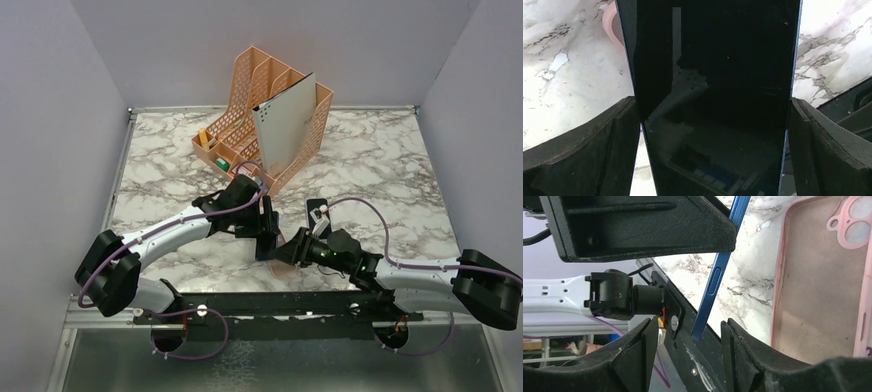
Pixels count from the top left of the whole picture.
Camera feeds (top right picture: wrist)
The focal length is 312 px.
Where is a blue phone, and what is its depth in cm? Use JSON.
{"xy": [710, 86], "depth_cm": 13.6}
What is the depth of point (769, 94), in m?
0.14
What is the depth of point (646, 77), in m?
0.14
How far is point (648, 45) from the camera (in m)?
0.13
